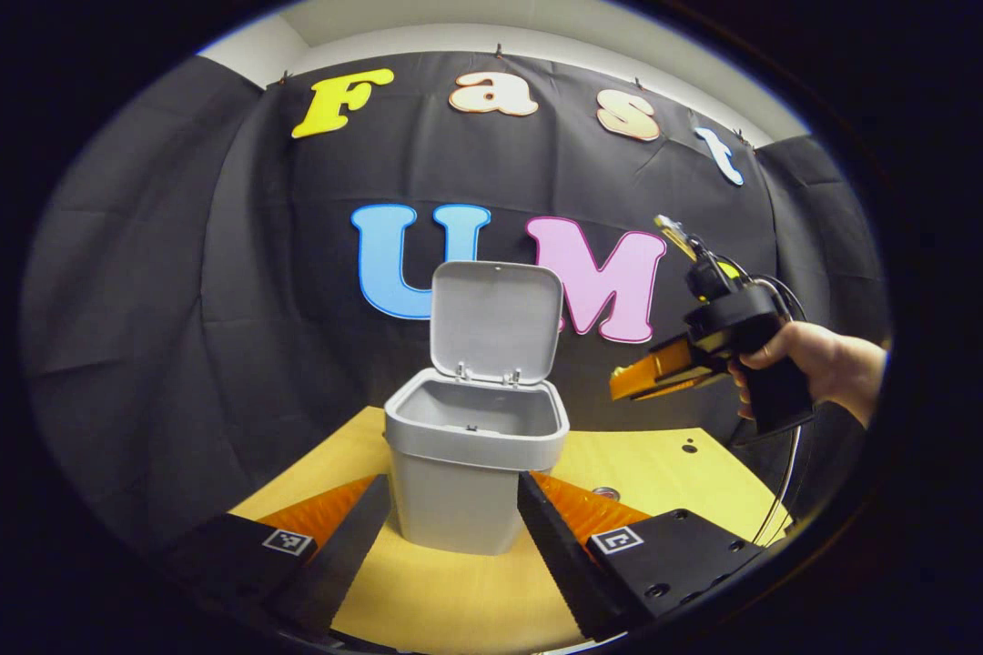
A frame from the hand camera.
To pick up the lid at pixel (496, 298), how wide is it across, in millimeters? Approx. 195 millimeters.
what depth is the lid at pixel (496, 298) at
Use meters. Approx. 0.419 meters.
